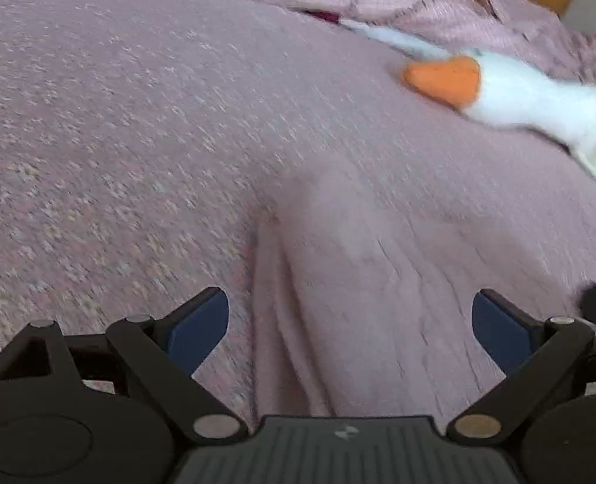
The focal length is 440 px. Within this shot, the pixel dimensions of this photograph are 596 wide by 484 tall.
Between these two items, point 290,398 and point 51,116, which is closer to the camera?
point 290,398

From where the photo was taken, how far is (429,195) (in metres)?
0.430

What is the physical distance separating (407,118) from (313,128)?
0.179m

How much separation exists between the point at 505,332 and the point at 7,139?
320mm

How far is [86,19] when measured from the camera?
42.6 cm

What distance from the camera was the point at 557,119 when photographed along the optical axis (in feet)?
2.316

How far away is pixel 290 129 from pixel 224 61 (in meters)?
0.131

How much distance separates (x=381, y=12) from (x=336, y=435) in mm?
878

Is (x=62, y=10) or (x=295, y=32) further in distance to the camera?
(x=295, y=32)

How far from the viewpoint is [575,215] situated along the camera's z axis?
1.822 ft

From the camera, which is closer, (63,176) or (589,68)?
(63,176)

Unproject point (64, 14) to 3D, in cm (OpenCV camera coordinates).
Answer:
(-28.3, -25.3, 41.7)

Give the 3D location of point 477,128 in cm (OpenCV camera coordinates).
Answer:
(28.6, -17.9, 65.1)

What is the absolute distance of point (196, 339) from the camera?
0.120 meters

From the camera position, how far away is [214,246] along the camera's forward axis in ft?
0.909

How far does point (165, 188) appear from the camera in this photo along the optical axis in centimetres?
29.4

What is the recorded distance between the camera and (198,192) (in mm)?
306

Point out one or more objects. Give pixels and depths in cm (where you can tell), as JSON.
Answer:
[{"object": "small pale pink knitted garment", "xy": [379, 287]}, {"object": "white plush goose", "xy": [574, 111], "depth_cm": 69.7}, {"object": "flowered purple bedspread", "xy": [52, 104], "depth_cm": 30.6}]
